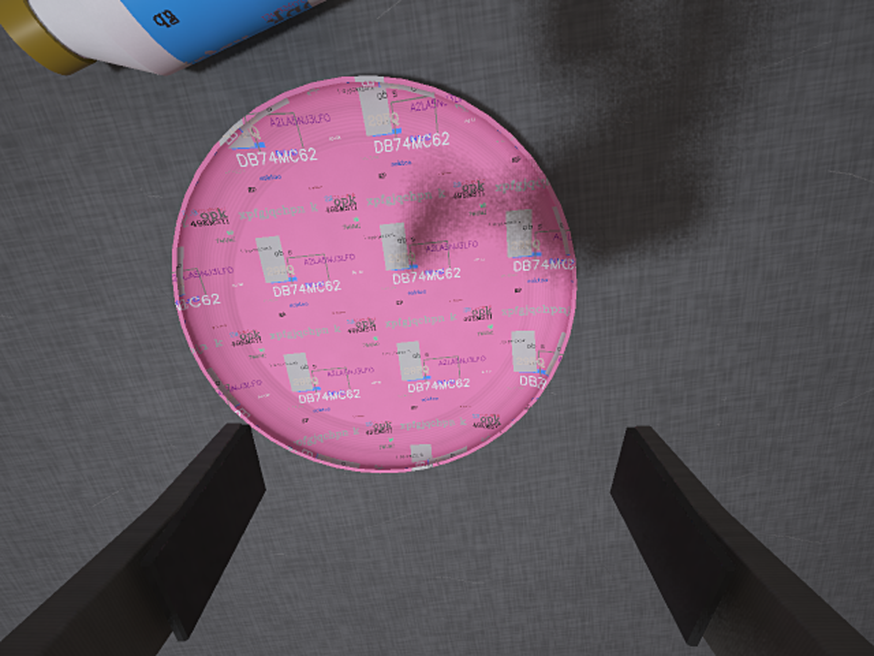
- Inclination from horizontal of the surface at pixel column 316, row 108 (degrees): 27
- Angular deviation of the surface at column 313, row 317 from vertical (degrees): 90
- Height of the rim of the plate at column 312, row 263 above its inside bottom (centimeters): 1.3
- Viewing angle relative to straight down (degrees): 18
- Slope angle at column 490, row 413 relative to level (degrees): 23
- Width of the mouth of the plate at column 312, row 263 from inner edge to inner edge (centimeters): 21.9
